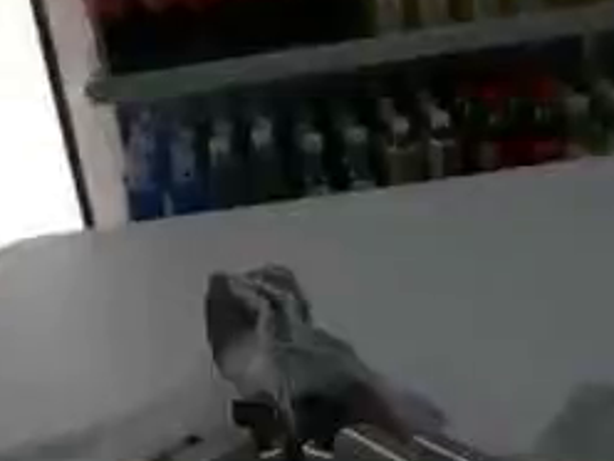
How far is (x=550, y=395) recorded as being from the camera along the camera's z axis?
0.36 m

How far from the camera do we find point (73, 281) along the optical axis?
1.646ft

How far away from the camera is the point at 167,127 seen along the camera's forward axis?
1.50 m

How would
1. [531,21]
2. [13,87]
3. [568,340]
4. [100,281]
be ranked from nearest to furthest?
[568,340]
[100,281]
[531,21]
[13,87]

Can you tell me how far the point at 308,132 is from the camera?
1.39m

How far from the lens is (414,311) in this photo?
1.404ft

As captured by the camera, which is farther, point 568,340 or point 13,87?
point 13,87

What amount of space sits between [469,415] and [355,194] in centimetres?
24.3

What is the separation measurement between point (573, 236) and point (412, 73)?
42.88 inches

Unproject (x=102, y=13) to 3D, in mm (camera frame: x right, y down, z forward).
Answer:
(-319, -337, 1241)

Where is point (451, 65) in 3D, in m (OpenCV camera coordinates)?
(0.257, -0.297, 1.494)

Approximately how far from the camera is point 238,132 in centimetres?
140.1

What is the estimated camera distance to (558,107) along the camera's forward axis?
1.35 meters

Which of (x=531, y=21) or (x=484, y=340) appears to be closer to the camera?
(x=484, y=340)

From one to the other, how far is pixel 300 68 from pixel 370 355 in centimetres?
93.8

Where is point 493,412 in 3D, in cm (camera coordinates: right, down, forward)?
(7.7, 7.6, 35.1)

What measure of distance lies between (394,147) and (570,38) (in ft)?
1.43

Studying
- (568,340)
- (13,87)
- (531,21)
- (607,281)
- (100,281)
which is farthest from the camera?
(13,87)

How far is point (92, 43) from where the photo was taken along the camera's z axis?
52.01 inches

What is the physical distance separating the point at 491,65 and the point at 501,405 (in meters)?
1.21

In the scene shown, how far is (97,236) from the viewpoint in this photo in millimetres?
560

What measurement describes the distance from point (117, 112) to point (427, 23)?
0.67 meters
